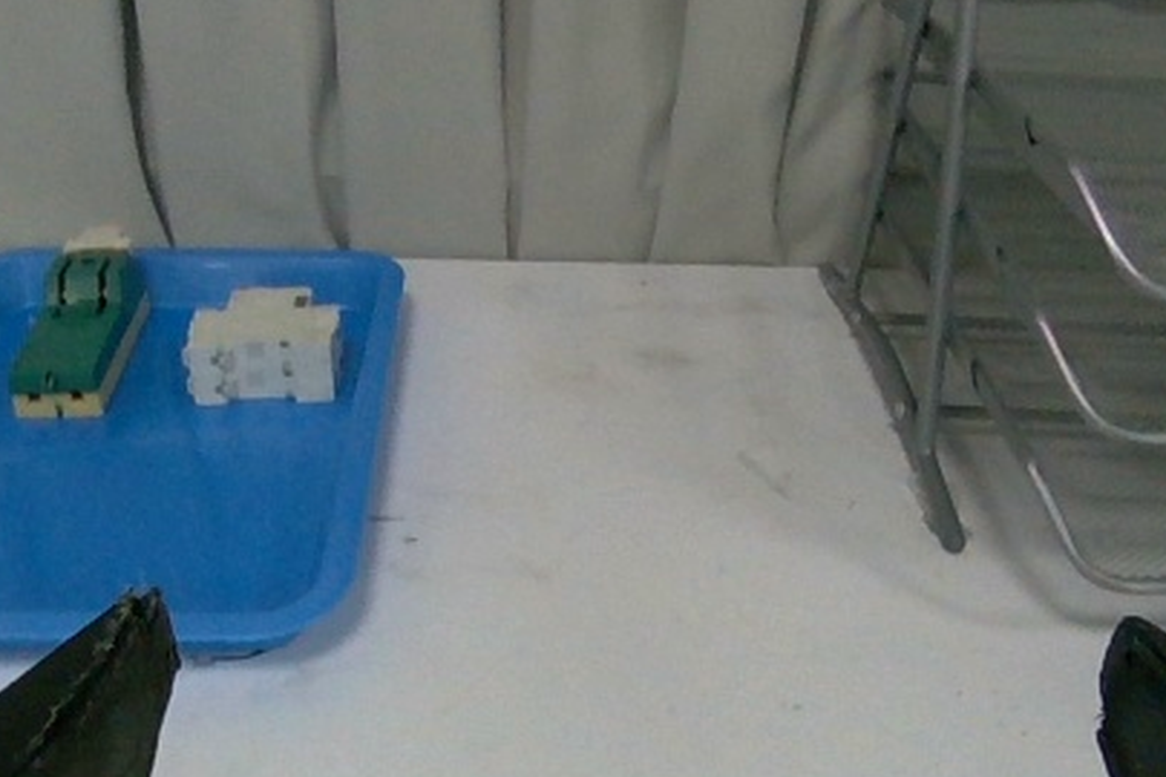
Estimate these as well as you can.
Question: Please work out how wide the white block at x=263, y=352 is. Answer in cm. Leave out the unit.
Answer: 7.8

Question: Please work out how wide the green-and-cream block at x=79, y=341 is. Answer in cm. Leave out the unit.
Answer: 5.5

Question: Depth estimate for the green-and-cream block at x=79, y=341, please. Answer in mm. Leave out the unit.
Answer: 608

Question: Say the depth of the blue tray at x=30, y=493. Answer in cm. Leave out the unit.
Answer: 54.8

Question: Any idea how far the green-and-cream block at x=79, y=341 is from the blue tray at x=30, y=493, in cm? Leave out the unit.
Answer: 9.6

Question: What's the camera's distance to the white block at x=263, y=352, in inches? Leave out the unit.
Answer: 23.5

